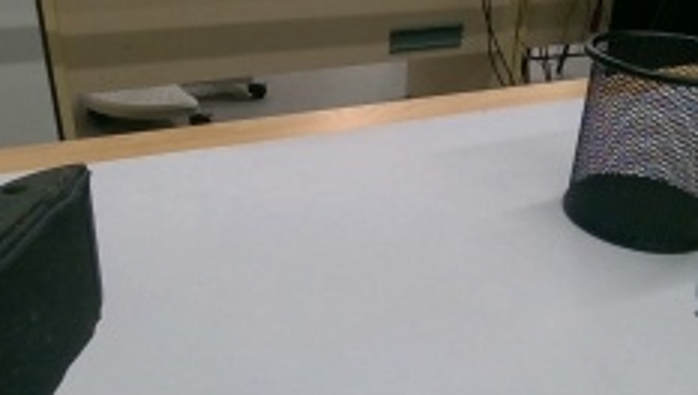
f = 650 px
What's the distance to point 334,88 from the camera position?
Answer: about 2.40 meters
Depth of point 579,34 from the viewer?
Answer: about 1.81 meters
Tell me the distance between the camera and point 31,88.
Answer: about 1.33 meters
Of point 331,103 and point 244,207, which has the smaller depth?
Answer: point 244,207
Please determine how far apart point 331,103 and point 405,190 are.
Answer: about 1.90 meters
Depth to point 405,190, please.
Answer: about 0.41 meters
